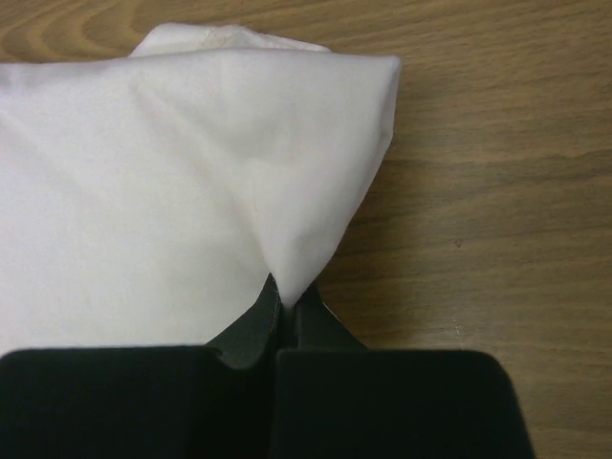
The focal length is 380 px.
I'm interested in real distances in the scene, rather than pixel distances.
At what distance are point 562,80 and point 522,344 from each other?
0.319ft

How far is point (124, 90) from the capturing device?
13.0cm

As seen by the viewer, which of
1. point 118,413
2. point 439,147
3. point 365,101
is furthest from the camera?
point 439,147

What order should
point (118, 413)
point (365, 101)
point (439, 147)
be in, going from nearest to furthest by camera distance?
point (118, 413) < point (365, 101) < point (439, 147)

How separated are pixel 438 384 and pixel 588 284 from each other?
139 mm

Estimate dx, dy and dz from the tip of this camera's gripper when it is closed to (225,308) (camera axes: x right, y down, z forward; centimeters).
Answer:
(-2.7, 1.1, 0.1)

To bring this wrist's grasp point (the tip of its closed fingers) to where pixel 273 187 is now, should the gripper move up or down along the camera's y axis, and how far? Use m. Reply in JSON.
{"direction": "up", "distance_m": 0.035}

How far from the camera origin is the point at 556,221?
0.134 m

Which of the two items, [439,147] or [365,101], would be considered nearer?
[365,101]

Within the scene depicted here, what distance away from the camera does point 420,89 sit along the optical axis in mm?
135

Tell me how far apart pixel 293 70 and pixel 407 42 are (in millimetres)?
46

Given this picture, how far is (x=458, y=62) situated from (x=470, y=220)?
5.7 centimetres

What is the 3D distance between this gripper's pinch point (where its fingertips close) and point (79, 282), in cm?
9.1

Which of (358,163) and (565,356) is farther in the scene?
(565,356)

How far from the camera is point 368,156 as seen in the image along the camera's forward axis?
12.1cm

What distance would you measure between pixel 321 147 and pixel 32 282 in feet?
0.452

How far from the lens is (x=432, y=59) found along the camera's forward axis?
0.435 ft

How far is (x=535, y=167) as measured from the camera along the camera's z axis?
0.133 metres

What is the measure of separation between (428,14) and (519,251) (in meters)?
0.092

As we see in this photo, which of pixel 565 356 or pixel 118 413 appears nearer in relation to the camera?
pixel 118 413

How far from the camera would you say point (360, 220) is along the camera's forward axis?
148 mm

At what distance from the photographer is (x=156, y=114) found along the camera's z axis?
0.131m

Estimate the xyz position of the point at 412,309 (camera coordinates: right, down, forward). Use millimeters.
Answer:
(42, 31, 150)

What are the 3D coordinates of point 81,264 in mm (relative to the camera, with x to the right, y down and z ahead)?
(-94, 14, 155)

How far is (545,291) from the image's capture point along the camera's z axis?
13.9cm

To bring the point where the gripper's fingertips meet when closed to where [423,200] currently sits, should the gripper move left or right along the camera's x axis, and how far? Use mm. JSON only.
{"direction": "right", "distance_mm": 49}

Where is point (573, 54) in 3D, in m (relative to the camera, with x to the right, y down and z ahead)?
(0.089, -0.059, 0.124)
